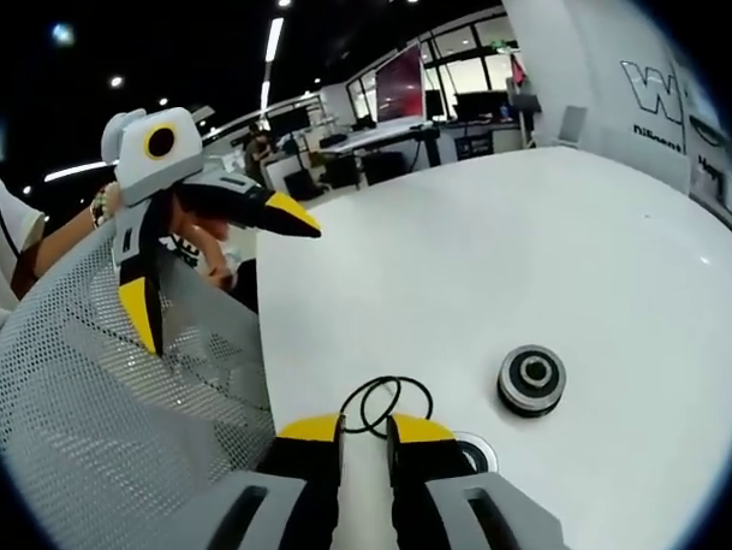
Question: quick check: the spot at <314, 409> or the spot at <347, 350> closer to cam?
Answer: the spot at <314, 409>

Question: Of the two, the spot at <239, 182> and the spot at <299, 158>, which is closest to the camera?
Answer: the spot at <239, 182>

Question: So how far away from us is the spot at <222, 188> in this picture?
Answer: 0.169 meters

